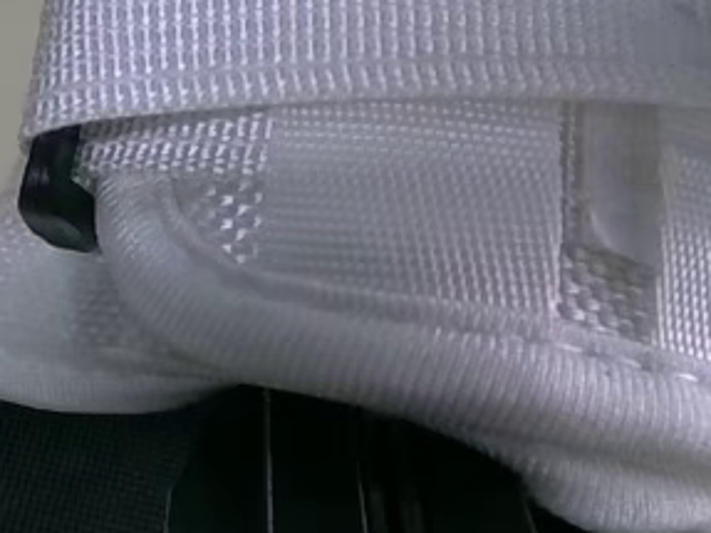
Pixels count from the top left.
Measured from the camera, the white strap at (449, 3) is 6.6 cm away.
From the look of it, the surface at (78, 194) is 6.7 cm from the camera.
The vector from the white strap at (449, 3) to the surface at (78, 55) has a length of 2.5 cm.
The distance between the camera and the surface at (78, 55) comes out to 6.4 cm.
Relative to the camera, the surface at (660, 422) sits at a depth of 6.6 cm.
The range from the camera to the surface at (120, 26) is 6.4 cm.
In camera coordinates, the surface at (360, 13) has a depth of 6.5 cm.
